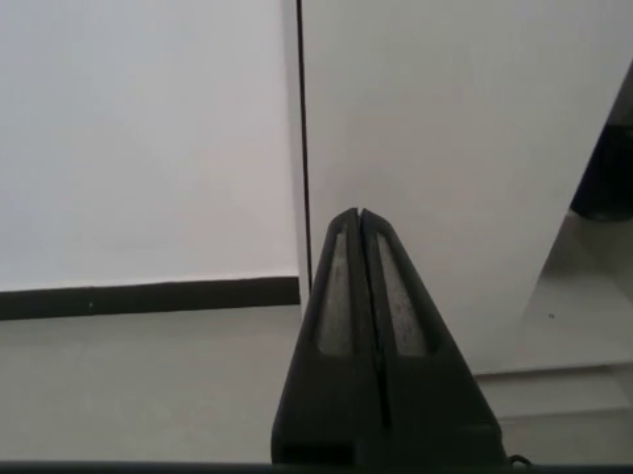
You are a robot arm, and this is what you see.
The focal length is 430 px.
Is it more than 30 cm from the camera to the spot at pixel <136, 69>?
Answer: Yep.
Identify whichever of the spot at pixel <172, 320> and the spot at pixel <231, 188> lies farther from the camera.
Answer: spot at pixel <172, 320>
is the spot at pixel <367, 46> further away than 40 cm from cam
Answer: Nope.
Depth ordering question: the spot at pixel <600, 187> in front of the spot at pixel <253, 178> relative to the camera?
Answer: Yep.
